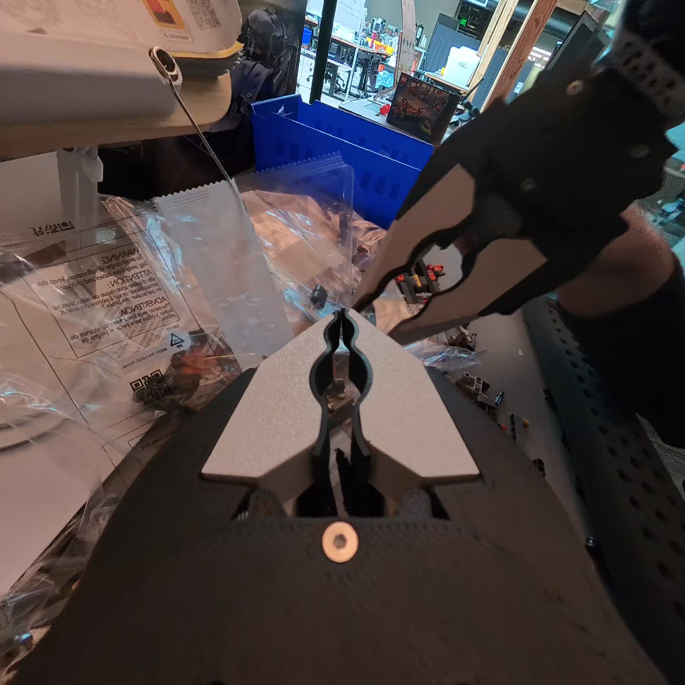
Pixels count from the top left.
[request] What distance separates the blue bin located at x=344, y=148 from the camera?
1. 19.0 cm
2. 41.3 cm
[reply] 2.
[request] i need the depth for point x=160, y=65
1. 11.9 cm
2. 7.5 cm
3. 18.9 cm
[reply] 1.
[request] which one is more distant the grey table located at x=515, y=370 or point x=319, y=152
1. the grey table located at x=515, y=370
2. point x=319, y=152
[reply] 2.
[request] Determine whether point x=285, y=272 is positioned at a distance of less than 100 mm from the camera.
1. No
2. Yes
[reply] 1.
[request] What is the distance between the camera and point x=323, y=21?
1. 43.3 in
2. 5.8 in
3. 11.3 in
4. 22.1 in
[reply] 1.
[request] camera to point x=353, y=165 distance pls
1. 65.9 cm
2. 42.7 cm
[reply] 2.
